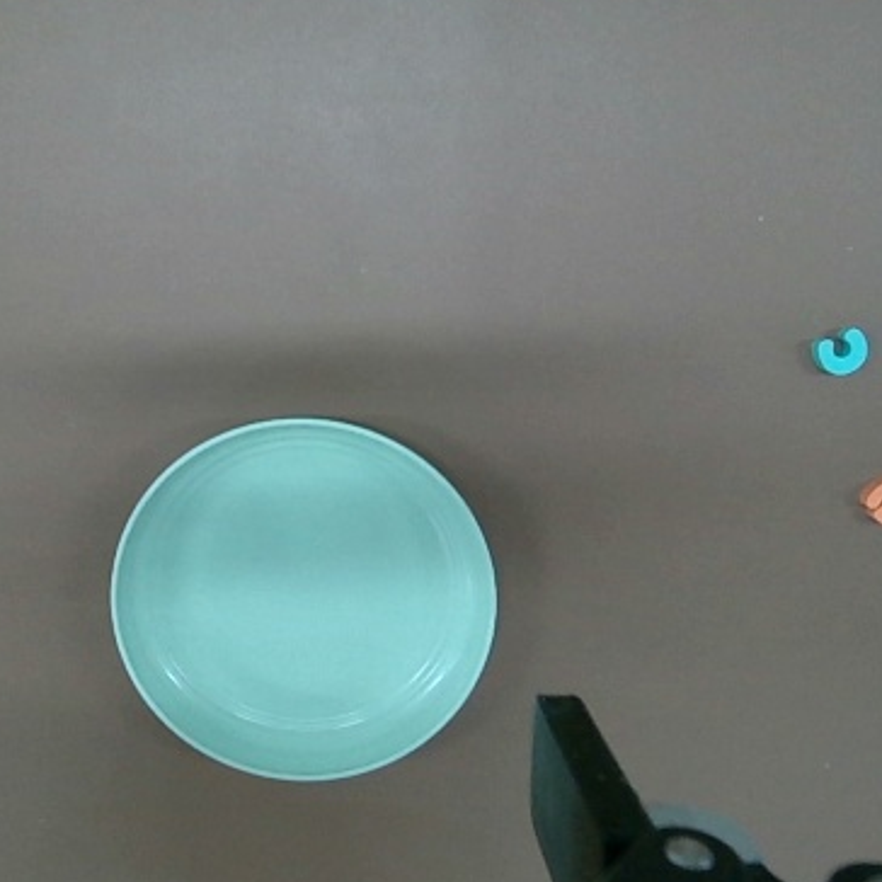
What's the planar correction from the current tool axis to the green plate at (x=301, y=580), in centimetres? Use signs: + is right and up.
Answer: (0.1, -8.3)
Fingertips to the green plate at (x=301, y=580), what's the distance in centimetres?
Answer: 34.0
